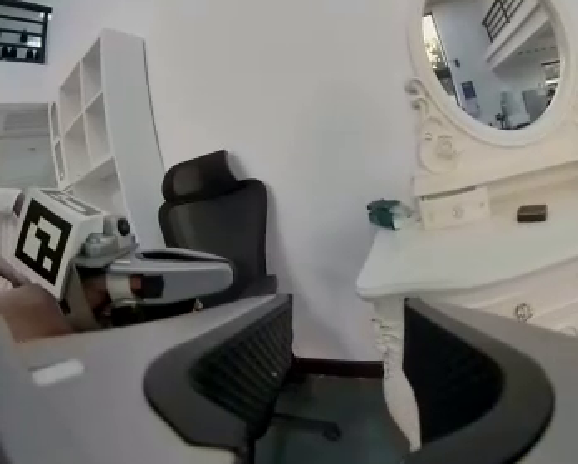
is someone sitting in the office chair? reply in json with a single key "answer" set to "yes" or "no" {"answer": "no"}
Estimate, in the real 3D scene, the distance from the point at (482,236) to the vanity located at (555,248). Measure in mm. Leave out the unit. 155
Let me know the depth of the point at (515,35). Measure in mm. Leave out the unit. 413
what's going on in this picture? a gripper's two dark padded jaws point into a white-walled room with a black office chair, a tall white shelf unit and an ornate white dressing table with an oval mirror.
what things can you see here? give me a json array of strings ["office chair", "white dressing table", "oval mirror", "white shelf unit", "gripper jaws", "black and white square marker", "small dark block", "green crumpled item"]
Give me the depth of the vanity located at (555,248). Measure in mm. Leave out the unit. 283
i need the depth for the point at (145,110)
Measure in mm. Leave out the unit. 1146
